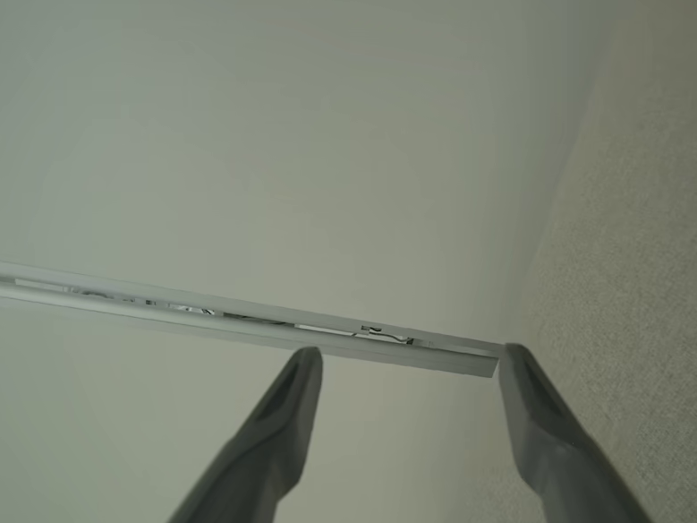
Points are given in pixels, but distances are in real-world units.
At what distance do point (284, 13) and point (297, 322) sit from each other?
0.44 meters

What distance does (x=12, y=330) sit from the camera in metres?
0.80

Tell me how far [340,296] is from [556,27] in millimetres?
491

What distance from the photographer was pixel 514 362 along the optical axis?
0.309 ft

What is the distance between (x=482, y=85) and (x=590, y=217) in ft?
1.23

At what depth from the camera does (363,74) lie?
63.2cm

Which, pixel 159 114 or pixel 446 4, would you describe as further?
pixel 159 114

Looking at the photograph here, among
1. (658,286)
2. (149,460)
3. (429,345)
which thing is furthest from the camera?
(149,460)

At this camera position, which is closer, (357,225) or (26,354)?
(357,225)

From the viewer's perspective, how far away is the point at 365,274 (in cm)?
72.4

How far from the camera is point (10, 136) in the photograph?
69.7cm

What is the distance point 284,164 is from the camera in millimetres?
680

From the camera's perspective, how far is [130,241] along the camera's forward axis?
73.4 cm

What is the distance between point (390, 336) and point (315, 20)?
473mm

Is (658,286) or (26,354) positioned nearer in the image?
(658,286)

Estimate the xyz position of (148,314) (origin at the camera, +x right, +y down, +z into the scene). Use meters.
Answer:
(-0.323, 0.089, 0.758)

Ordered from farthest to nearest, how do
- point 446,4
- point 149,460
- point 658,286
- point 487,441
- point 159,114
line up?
point 149,460, point 159,114, point 446,4, point 487,441, point 658,286

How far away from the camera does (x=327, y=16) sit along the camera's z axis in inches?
24.19

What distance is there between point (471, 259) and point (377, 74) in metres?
0.30

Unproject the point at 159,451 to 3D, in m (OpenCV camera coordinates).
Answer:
(-0.359, 0.362, 0.846)

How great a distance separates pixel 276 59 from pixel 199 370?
51.3 centimetres

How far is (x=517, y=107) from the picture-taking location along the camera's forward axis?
24.54 inches

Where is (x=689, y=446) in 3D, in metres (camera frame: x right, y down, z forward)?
(0.148, 0.079, 0.164)
